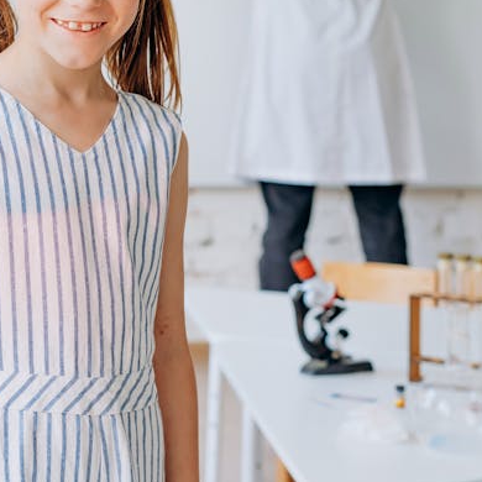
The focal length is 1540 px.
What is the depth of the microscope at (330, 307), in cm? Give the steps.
Edges: (304, 252), (324, 376)
True size ≈ 21.1 cm
Apparent size = √((324 − 304)² + (376 − 252)²) = 126 px
Distance from the camera = focal length × true size ÷ apparent size = 1540 × 21.1 ÷ 126 = 257.9 cm
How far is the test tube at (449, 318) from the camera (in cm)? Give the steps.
Edges: (445, 254), (451, 367)
True size ≈ 19.3 cm
Apparent size = √((451 − 445)² + (367 − 254)²) = 113 px
Distance from the camera = focal length × true size ÷ apparent size = 1540 × 19.3 ÷ 113 = 263.0 cm
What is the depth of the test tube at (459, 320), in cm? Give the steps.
Edges: (459, 255), (460, 371)
True size ≈ 19.5 cm
Apparent size = √((460 − 459)² + (371 − 255)²) = 116 px
Distance from the camera = focal length × true size ÷ apparent size = 1540 × 19.5 ÷ 116 = 258.9 cm
